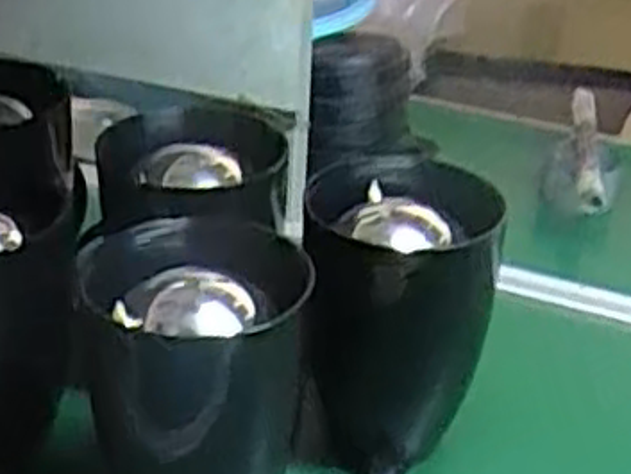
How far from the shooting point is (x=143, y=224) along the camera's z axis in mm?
669

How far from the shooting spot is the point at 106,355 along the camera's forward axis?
2.321 feet

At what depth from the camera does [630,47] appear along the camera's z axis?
5.619 feet

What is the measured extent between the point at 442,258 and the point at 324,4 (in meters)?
0.586

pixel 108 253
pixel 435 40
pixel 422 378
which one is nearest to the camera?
pixel 108 253

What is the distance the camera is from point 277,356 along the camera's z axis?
698 mm

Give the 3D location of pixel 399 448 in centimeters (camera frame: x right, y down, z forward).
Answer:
(5.7, 14.4, 76.1)

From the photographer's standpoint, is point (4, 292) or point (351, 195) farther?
point (351, 195)

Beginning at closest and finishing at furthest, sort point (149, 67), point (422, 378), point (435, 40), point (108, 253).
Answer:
1. point (108, 253)
2. point (422, 378)
3. point (149, 67)
4. point (435, 40)

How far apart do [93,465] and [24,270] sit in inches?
5.32

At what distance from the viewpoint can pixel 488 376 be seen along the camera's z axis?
0.765m

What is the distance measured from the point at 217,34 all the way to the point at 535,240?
379 mm

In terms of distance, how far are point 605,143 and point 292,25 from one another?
36.8cm

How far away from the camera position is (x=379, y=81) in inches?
40.74

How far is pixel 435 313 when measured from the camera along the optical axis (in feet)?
2.334

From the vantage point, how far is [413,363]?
28.82 inches

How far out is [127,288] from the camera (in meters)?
0.656

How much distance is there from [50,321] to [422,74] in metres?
1.120

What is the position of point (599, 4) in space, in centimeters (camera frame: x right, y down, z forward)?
(42.0, -34.3, 165.1)

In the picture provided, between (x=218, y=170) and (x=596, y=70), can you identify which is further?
(x=596, y=70)

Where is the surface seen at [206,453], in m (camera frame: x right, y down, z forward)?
(-0.068, 0.135, 0.697)

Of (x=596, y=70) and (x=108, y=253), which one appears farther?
(x=596, y=70)

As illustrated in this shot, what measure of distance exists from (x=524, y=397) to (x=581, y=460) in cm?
5.6
